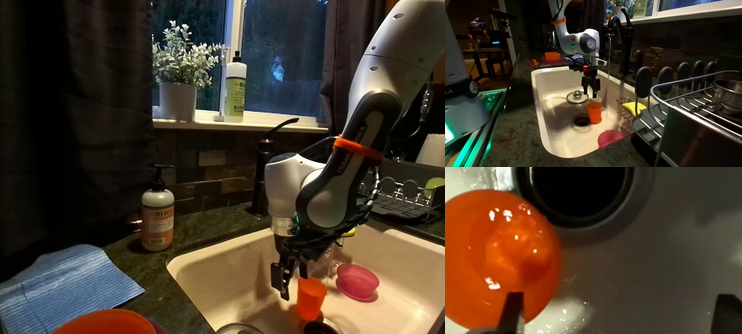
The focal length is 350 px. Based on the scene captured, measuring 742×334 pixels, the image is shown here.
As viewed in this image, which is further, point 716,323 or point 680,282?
point 680,282

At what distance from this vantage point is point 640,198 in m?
0.257

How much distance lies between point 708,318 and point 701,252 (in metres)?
0.048

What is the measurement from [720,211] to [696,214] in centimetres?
1.6

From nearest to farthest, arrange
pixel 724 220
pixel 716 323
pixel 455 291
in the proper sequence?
pixel 716 323 < pixel 455 291 < pixel 724 220

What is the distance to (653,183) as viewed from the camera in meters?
0.255

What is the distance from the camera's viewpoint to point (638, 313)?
0.866 ft

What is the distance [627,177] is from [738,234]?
8.5 cm

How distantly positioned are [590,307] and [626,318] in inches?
1.12

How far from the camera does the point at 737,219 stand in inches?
10.02

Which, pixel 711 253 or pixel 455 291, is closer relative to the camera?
pixel 455 291

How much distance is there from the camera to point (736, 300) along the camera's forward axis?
0.153 metres

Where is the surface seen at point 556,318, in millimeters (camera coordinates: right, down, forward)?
(-29, 53, 267)

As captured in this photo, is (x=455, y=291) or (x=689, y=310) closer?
(x=455, y=291)

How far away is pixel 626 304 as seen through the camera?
0.264m

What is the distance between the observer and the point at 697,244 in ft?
0.845

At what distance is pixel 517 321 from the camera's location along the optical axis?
128 mm

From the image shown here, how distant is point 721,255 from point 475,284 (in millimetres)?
168

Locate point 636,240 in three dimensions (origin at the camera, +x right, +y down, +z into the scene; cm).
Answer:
(3.0, -0.7, 26.0)

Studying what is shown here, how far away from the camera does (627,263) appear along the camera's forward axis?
0.262m

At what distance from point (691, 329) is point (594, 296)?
7.4cm

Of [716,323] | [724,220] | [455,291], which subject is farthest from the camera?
[724,220]

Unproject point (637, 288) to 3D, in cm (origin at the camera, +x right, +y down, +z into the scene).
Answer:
(3.2, 2.8, 26.3)
